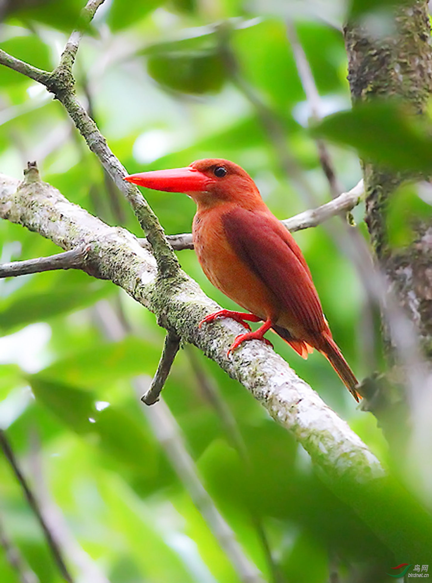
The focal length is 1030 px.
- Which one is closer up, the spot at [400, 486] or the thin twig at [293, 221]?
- The spot at [400, 486]
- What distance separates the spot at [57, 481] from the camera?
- 846 mm
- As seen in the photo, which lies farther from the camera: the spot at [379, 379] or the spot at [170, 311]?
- The spot at [170, 311]
